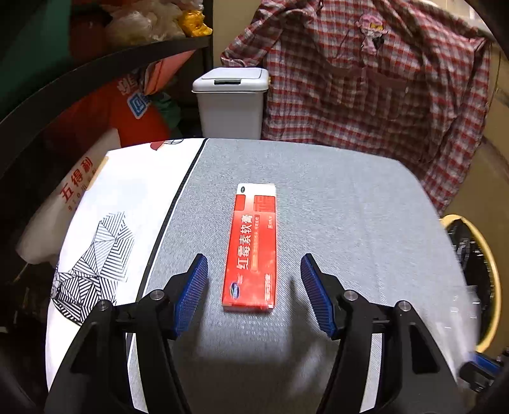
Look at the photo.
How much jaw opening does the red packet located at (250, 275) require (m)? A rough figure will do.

Looks like 0.03 m.

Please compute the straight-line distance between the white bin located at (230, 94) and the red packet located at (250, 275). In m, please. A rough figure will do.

Roughly 0.44 m in a straight line.

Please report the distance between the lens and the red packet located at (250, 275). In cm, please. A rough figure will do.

The depth is 12 cm.

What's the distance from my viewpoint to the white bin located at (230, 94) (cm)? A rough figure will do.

I'd estimate 42 cm.

